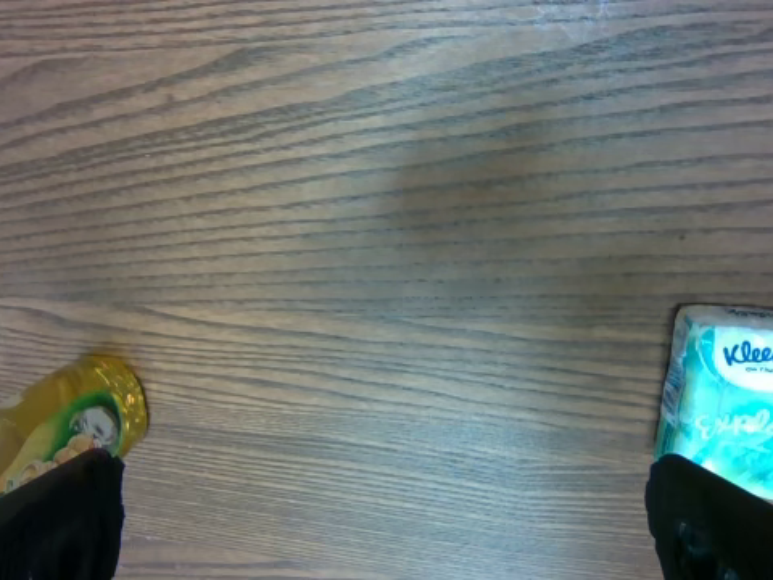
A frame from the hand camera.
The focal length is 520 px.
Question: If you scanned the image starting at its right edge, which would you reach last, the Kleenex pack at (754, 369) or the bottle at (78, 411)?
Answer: the bottle

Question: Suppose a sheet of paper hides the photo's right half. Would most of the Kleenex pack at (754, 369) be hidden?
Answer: yes

